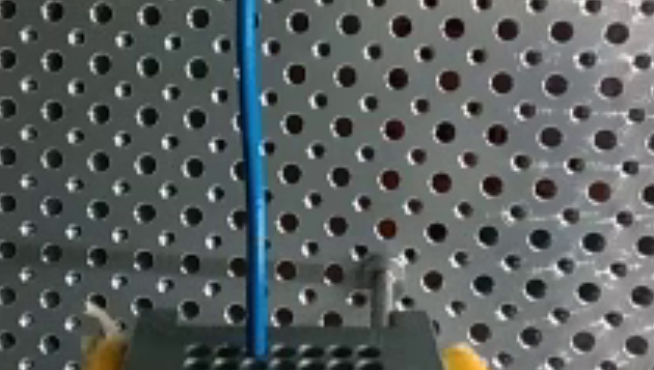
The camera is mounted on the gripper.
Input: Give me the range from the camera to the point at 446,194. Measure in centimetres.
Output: approx. 37.4 cm
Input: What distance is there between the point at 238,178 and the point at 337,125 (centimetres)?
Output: approx. 4.6 cm
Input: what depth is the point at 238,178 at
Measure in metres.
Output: approx. 0.381 m
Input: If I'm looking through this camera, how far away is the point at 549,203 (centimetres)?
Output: approx. 37.3 cm
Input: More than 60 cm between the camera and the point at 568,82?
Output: no
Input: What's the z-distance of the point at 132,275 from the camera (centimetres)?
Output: approx. 38.7 cm
